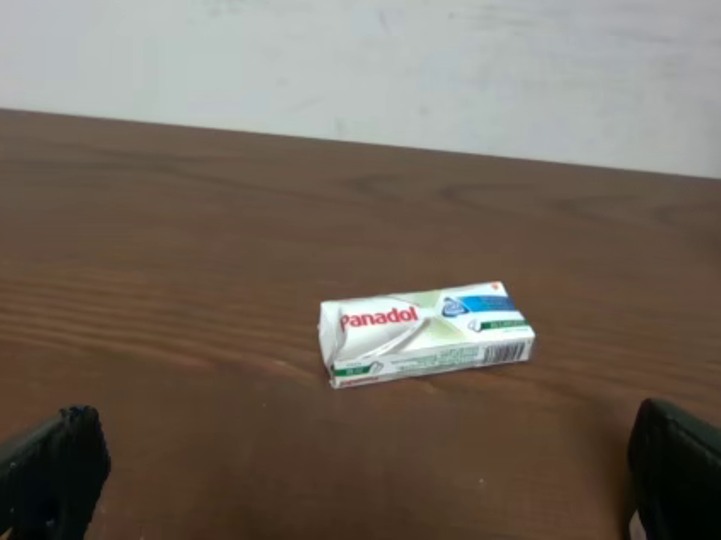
<question>What is the longest dimension of the white Panadol box?</question>
<answer>12.3 centimetres</answer>
<question>For a two-finger grasp, how wide is the white Panadol box?</question>
<answer>4.7 centimetres</answer>
<question>The white Panadol box is how far from the camera?</question>
<answer>31.7 centimetres</answer>
